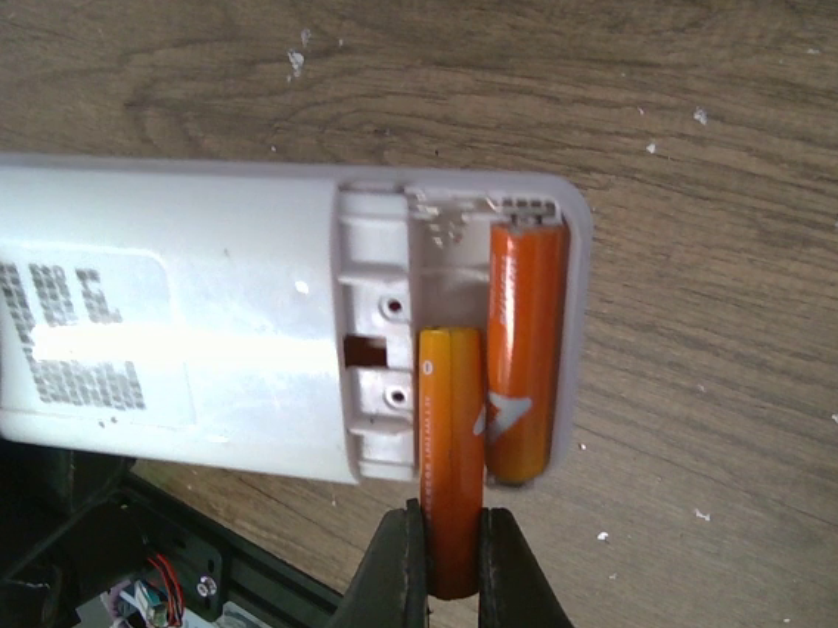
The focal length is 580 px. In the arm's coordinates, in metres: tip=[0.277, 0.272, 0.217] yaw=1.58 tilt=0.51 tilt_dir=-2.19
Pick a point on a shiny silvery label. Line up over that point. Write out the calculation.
Shiny silvery label: pixel (74, 344)
Where the gripper would land: (478, 543)
Gap right in the picture ≈ -0.063 m
Gap up in the picture ≈ 0.033 m
Picture right, in the arm's axes = (cos(yaw), sin(yaw)) = (cos(1.58), sin(1.58)) = (-0.009, 1.000)
Picture up, in the arm's axes = (-sin(yaw), cos(yaw)) = (-1.000, -0.009)
Move = gap right * picture right + gap up * picture up = -0.063 * (-0.009, 1.000) + 0.033 * (-1.000, -0.009) = (-0.032, -0.063) m
Target = tip + move = (0.277, 0.272) + (-0.032, -0.063) = (0.245, 0.209) m
Length of the move = sqrt((-0.032)^2 + (-0.063)^2) = 0.071 m
Lined up before the move (within 0.02 m)? 0.071 >= 0.02, so no
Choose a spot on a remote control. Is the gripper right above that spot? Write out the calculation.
Remote control: pixel (177, 336)
Where the gripper would land: (478, 543)
Gap right in the picture ≈ -0.044 m
Gap up in the picture ≈ 0.034 m
Picture right, in the arm's axes = (cos(yaw), sin(yaw)) = (cos(1.58), sin(1.58)) = (-0.009, 1.000)
Picture up, in the arm's axes = (-sin(yaw), cos(yaw)) = (-1.000, -0.009)
Move = gap right * picture right + gap up * picture up = -0.044 * (-0.009, 1.000) + 0.034 * (-1.000, -0.009) = (-0.034, -0.044) m
Target = tip + move = (0.277, 0.272) + (-0.034, -0.044) = (0.243, 0.228) m
Length of the move = sqrt((-0.034)^2 + (-0.044)^2) = 0.056 m
Lined up (within 0.02 m)? 0.056 >= 0.02, so no
